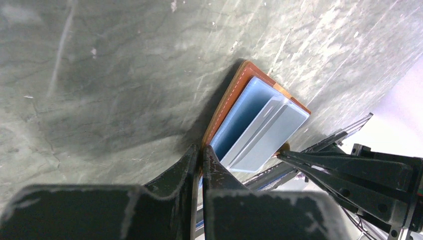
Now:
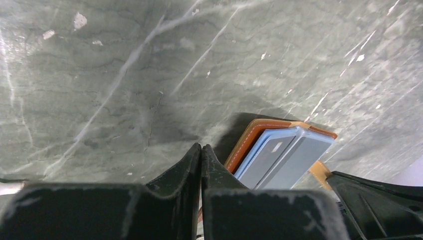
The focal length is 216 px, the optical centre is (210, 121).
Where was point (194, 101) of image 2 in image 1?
[94, 93]
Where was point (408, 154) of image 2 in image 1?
[393, 75]
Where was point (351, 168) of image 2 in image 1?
[334, 105]
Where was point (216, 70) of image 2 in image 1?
[105, 44]
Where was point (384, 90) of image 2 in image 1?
[362, 13]
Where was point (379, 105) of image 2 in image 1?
[357, 32]
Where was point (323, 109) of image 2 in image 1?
[288, 55]
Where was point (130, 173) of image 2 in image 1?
hidden
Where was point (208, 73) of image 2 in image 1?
[94, 51]
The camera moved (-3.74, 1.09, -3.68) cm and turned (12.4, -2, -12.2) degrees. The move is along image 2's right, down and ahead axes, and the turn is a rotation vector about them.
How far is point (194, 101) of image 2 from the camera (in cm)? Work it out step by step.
Same point in image 1: (94, 93)
Lens distortion: small
With the camera's turn undone = (94, 93) rotated by (-12.4, 2, 12.2) degrees = (109, 117)
Parallax in x = 109 - 194 = -85 px
Pixels from centre = 109 - 210 = -101 px
Depth = (focal length * move right - pixels from centre * move ahead) / parallax = (216 * (-3.74) - (-101) * (-3.68)) / (-85) = (-807.84 - 371.68) / (-85) = -1179.52 / (-85) = 13.9 cm
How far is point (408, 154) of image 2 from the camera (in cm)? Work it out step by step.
Same point in image 1: (393, 75)
Lens distortion: small
With the camera's turn undone = (393, 75) rotated by (-12.4, 2, 12.2) degrees = (407, 163)
Parallax in y = 163 - 154 = 9 px, too small to triangulate
Estimated depth: about 48.9 cm
